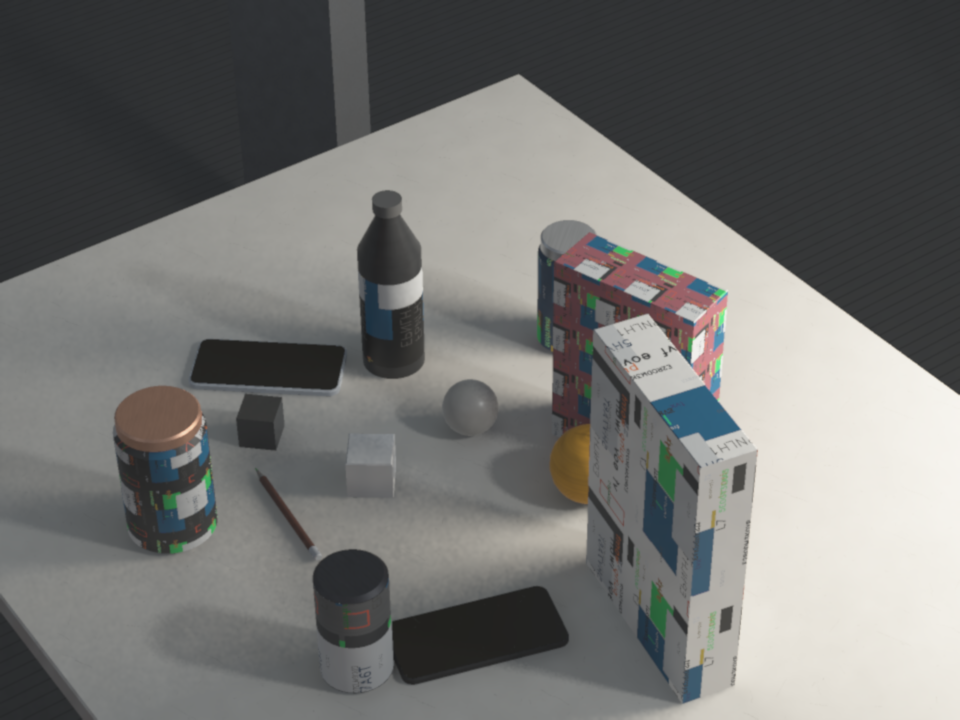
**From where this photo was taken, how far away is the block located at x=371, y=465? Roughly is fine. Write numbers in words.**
two hundred eleven centimetres

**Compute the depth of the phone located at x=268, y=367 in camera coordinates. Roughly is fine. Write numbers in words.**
two hundred twenty-eight centimetres

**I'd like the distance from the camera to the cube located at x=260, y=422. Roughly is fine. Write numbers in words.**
two hundred seventeen centimetres

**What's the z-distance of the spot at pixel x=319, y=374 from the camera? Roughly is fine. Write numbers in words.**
two hundred twenty-seven centimetres

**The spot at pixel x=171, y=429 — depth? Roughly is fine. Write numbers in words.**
two hundred centimetres

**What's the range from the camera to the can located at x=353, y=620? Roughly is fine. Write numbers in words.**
one hundred eighty-eight centimetres

